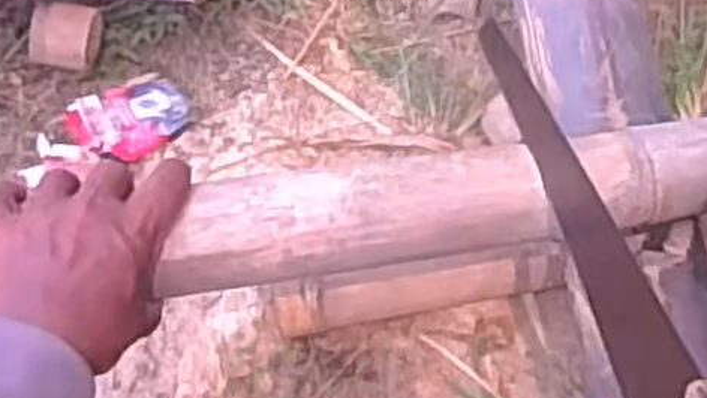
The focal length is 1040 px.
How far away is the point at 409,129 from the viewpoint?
915 millimetres

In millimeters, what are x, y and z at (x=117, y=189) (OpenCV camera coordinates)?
(-131, -5, 584)

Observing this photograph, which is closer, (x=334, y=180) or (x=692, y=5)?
(x=334, y=180)

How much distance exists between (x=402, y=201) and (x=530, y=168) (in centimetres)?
8.4

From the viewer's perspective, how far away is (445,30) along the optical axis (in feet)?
3.107

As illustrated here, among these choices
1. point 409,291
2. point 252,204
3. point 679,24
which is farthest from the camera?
point 679,24

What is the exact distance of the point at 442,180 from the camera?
2.047ft

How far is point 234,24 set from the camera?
1.009 meters

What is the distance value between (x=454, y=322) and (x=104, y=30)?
0.450 m

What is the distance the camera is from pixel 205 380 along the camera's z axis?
31.18 inches

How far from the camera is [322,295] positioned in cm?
74.8

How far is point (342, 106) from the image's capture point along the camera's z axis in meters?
0.957

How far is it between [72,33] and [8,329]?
492mm

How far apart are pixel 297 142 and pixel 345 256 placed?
12.80 inches

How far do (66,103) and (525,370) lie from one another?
1.599ft

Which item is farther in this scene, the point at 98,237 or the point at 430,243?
the point at 430,243

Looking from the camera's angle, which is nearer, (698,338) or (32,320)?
(32,320)

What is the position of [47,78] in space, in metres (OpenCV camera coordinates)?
(-0.283, -0.112, 0.977)

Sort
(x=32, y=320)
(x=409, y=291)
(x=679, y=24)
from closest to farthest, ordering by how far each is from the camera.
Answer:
(x=32, y=320) < (x=409, y=291) < (x=679, y=24)

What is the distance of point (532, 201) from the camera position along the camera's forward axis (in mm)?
625

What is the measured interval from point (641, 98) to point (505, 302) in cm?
19.8

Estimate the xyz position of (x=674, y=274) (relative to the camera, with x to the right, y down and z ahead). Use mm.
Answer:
(208, 49, 660)

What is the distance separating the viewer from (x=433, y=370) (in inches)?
30.43
